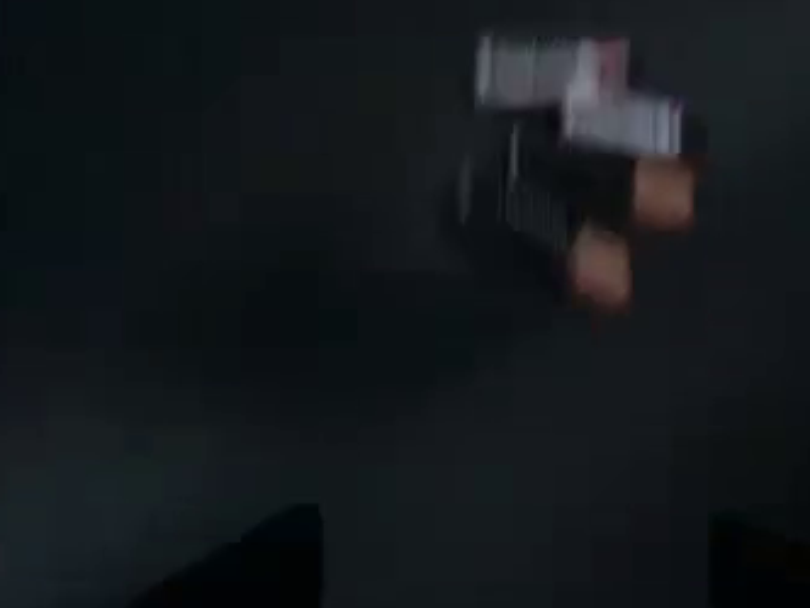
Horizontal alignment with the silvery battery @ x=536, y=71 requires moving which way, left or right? Right.
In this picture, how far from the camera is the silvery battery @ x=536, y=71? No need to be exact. About 19 cm.
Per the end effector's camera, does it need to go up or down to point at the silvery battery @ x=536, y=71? Up.
